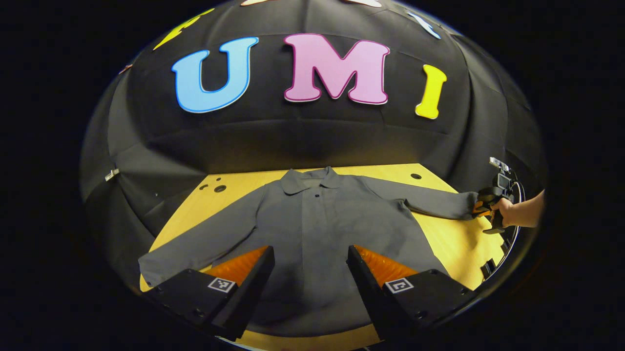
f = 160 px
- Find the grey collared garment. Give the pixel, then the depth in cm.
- (312, 229), 35.2 centimetres
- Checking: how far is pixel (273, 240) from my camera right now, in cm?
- About 32.6 centimetres
